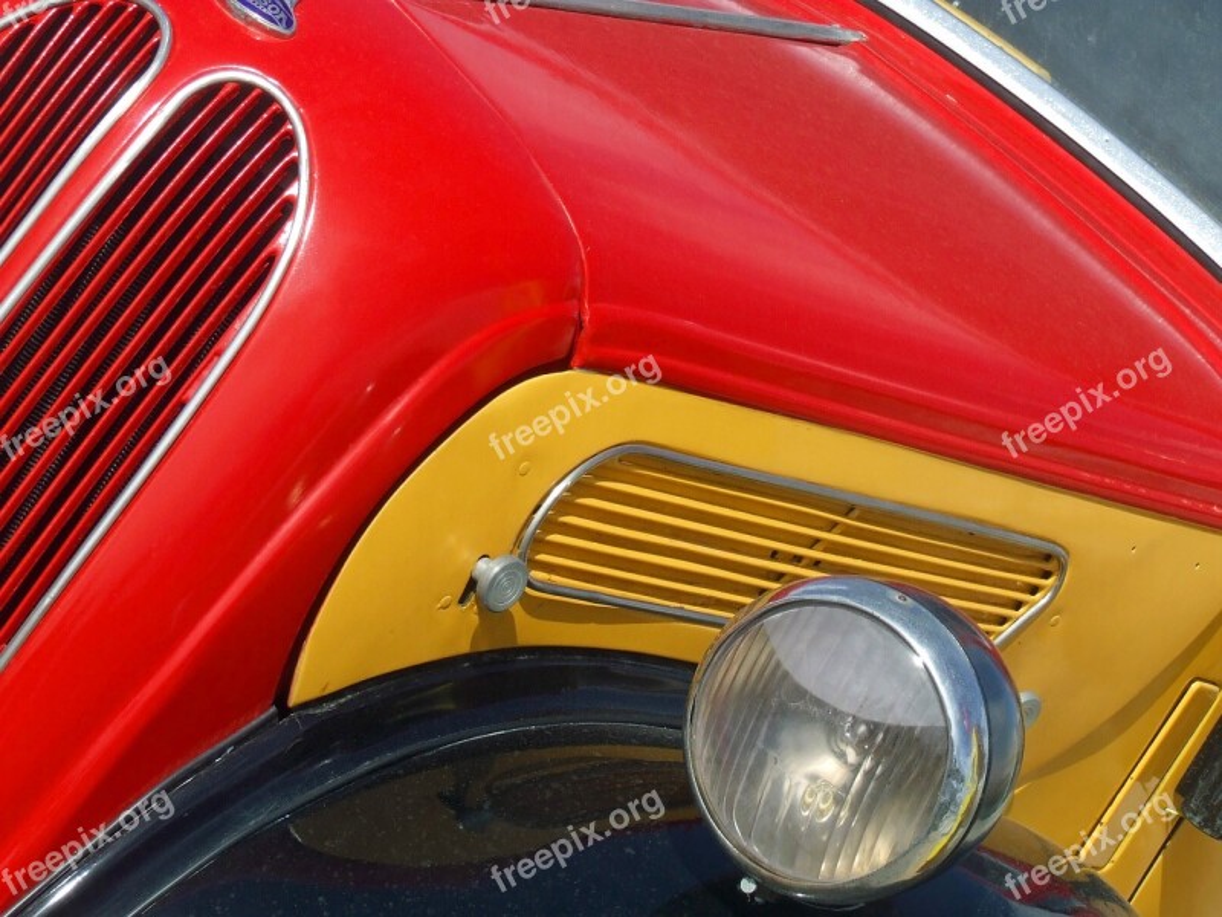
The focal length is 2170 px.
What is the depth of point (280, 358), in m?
1.28
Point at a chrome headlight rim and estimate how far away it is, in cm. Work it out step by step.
Position in the image: (961, 714)
Endpoints: (872, 580), (924, 879)
Span in the image = √((924 − 872)² + (879 − 580)²) = 303 px
Physical span ≈ 17.0 cm
Depth = focal length × physical span ÷ span in the image = 2170 × 17.0 ÷ 303 = 121.7 cm
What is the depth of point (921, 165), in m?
1.64
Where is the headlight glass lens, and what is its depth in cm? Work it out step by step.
Position in the image: (819, 745)
Endpoints: (779, 610), (856, 882)
Span in the image = √((856 − 779)² + (882 − 610)²) = 283 px
Physical span ≈ 16.1 cm
Depth = focal length × physical span ÷ span in the image = 2170 × 16.1 ÷ 283 = 123.5 cm
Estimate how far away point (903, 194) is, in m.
1.58
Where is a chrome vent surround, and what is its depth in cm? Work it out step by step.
Position in the image: (761, 541)
Endpoints: (532, 523), (1063, 569)
Span in the image = √((1063 − 532)² + (569 − 523)²) = 533 px
Physical span ≈ 37.0 cm
Depth = focal length × physical span ÷ span in the image = 2170 × 37.0 ÷ 533 = 150.6 cm
